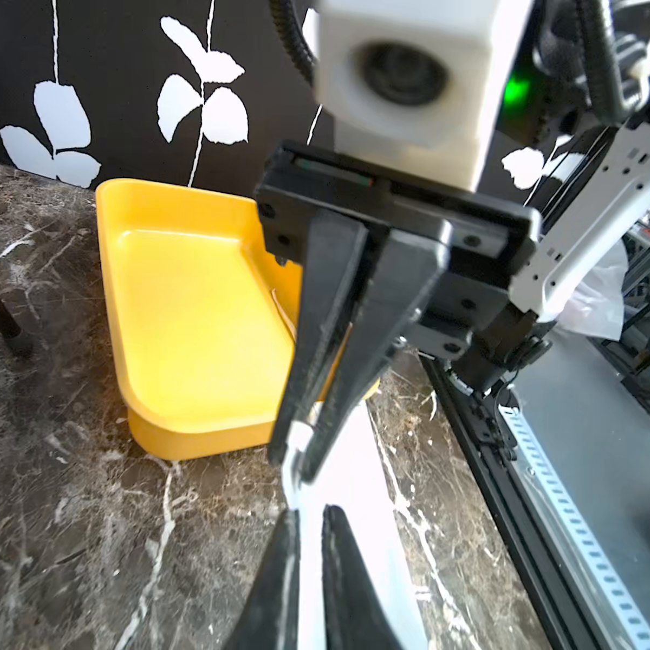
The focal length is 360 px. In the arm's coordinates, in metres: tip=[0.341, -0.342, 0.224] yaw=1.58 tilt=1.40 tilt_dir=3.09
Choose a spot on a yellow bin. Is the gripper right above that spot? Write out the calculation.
Yellow bin: at (201, 296)
Spot straight below the gripper: below the image
Offset right in the image ≈ -0.073 m
Offset up in the image ≈ 0.341 m
Image right, in the arm's axes = (cos(yaw), sin(yaw)) = (cos(1.58), sin(1.58)) = (-0.009, 1.000)
Image up, in the arm's axes = (-sin(yaw), cos(yaw)) = (-1.000, -0.009)
Move = offset right · image right + offset up · image up = -0.073 · (-0.009, 1.000) + 0.341 · (-1.000, -0.009) = (-0.340, -0.076) m
Target = tip + move = (0.341, -0.342) + (-0.340, -0.076) = (0.001, -0.418) m
Length of the move = √((-0.340)² + (-0.076)²) = 0.348 m
Lined up (within 0.02 m)? 0.348 ≥ 0.02, so no
